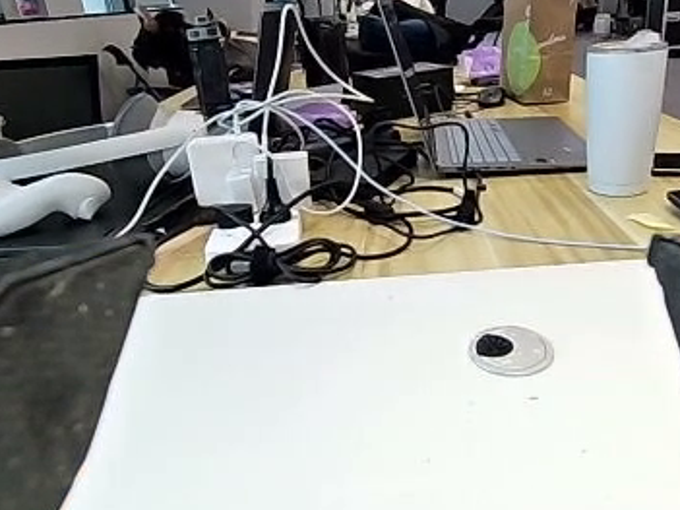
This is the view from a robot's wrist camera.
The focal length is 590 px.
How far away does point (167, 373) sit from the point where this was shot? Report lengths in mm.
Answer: 431 millimeters
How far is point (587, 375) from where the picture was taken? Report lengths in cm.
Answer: 37.5 centimeters
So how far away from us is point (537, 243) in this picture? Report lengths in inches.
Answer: 22.7 inches
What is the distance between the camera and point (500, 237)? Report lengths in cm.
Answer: 60.1 centimeters
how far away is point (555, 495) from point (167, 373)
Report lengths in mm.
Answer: 267 millimeters
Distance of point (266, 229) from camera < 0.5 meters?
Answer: no
